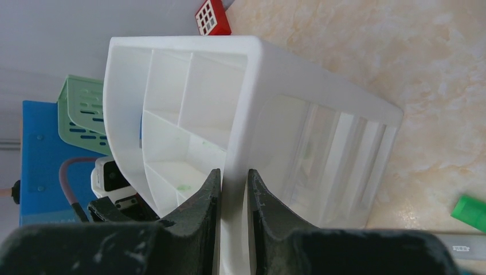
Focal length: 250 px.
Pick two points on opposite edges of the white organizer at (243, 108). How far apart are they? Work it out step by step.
Real size ≈ 34.3 cm
Edge pixels: (103, 107), (372, 203)
Size in the image = √((372 − 103)² + (203 − 107)²) = 286 px
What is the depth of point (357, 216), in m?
0.30
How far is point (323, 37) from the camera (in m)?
0.38
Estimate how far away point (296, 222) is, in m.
0.07
